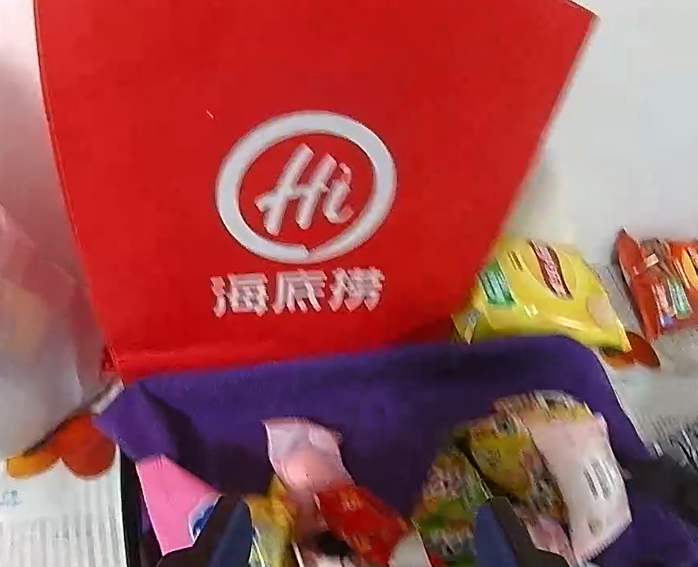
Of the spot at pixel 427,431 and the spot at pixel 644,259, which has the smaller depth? spot at pixel 427,431
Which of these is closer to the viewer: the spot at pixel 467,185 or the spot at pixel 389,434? spot at pixel 467,185
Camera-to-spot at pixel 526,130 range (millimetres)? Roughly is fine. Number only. 224
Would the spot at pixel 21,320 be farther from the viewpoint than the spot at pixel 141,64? yes
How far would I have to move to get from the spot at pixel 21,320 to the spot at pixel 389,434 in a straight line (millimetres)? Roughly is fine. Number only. 235
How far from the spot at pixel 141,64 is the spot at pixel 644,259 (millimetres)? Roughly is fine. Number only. 494
